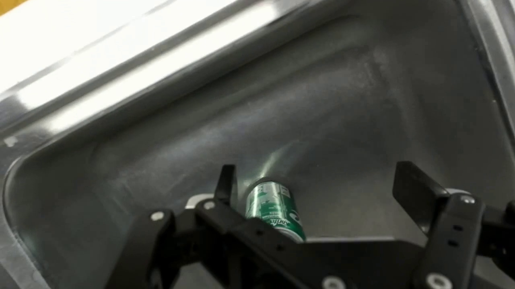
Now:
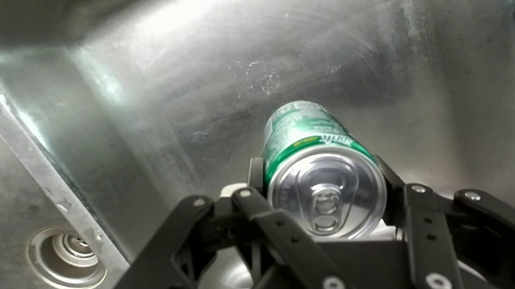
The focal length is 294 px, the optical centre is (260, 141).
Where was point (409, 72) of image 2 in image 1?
hidden
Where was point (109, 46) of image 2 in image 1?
[131, 175]
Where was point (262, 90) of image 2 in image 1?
hidden
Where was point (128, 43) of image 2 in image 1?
[149, 171]
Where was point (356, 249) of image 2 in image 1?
on the gripper
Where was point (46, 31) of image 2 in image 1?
[76, 176]
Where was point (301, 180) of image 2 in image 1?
out of view
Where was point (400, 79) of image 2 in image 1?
hidden
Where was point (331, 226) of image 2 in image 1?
out of view
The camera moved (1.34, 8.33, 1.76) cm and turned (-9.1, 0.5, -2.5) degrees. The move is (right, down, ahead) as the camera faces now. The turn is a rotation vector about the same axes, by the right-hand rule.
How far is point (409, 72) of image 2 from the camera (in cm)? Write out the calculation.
In image 1: hidden, so can't triangulate
Estimated depth ≈ 33.0 cm
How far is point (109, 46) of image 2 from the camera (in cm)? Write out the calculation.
In image 1: (131, 175)
Lens distortion: small
With the camera's turn undone = (131, 175) rotated by (9.1, -0.5, 2.5) degrees = (128, 122)
Shift in y = 122 − 46 = 76 px
Pixels from centre = 122 − 141 = -19 px
Depth = (focal length × move down − pixels from centre × move ahead) ÷ shift = (294 × 8.33 − (-19) × 1.76) ÷ 76 = (2449.02 − (-33.44)) ÷ 76 = 2482.46 ÷ 76 = 32.7 cm
